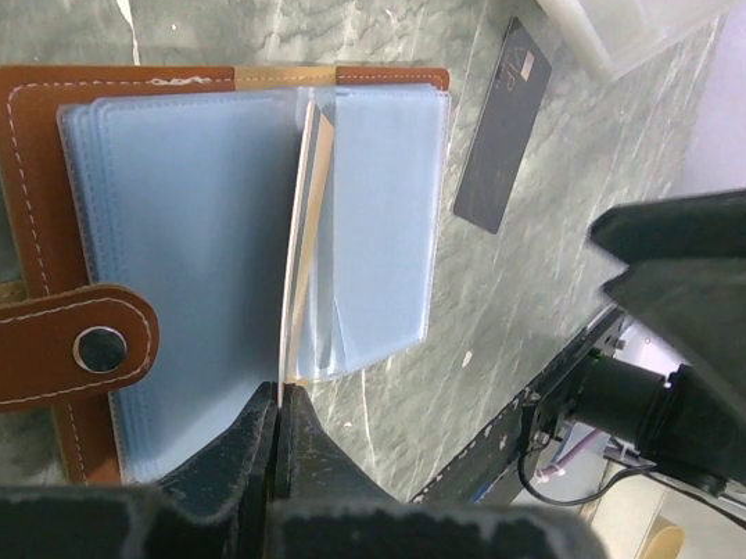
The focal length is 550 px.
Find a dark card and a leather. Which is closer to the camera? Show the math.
Dark card: pixel (502, 124), depth ≈ 24.9 cm
Leather: pixel (15, 132), depth ≈ 9.6 cm
Depths: 9.6 < 24.9
Closer to the camera: leather
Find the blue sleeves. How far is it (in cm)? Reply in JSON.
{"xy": [182, 228], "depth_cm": 11.7}
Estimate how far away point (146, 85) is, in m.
0.110
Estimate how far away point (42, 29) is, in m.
0.105
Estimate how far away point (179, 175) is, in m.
0.114
